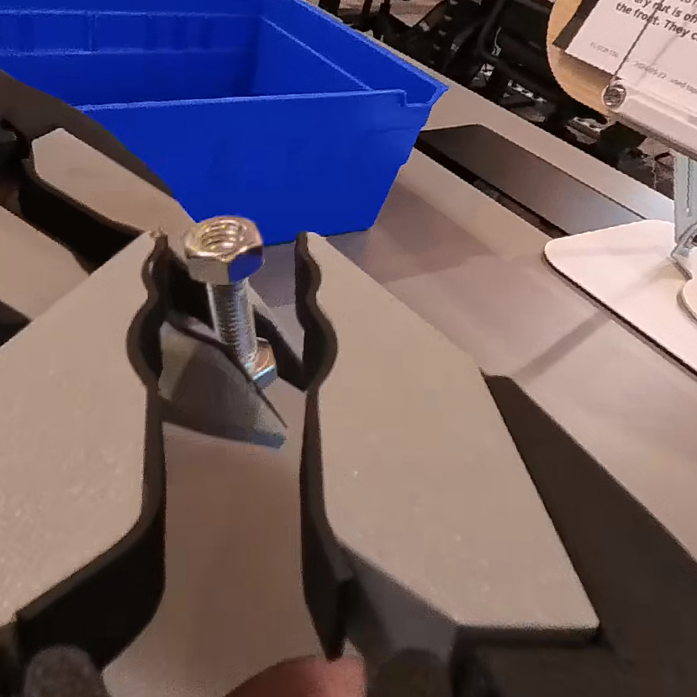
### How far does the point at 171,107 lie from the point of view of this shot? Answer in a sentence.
From the lens, the point at 171,107 is about 11.5 in away.

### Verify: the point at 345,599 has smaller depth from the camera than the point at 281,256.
Yep.

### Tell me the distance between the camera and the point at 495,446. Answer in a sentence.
From where the picture was taken, the point at 495,446 is about 3.5 in away.

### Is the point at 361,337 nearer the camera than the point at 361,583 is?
Nope.

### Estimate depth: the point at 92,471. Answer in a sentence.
The distance from the camera to the point at 92,471 comes out to 3.0 in.

